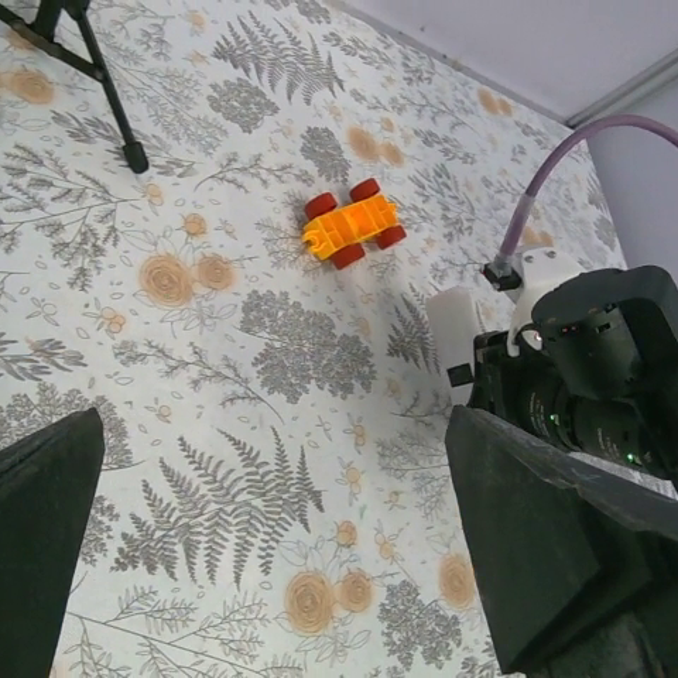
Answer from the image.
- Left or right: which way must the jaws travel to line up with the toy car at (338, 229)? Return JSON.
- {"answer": "right"}
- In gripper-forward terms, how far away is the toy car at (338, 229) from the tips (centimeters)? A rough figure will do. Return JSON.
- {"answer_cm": 32}
